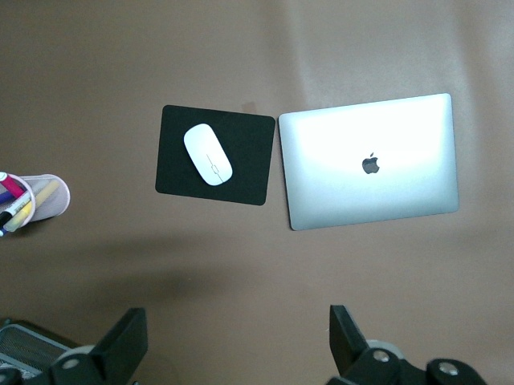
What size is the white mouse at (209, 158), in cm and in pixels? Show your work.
Physical size: about 11.2 cm
Edges: (193, 127), (222, 183)
Apparent size = sqrt((222 - 193)^2 + (183 - 127)^2) = 63 px
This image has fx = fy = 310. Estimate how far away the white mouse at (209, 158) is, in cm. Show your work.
Depth = focal length * physical size / apparent size = 310 * 11.2 / 63 = 55.1 cm
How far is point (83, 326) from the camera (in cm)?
60.6
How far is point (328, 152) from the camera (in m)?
0.554
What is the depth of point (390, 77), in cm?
54.4
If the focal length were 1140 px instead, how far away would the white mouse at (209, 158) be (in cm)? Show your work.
Depth = focal length * physical size / apparent size = 1140 * 11.2 / 63 = 202.7 cm
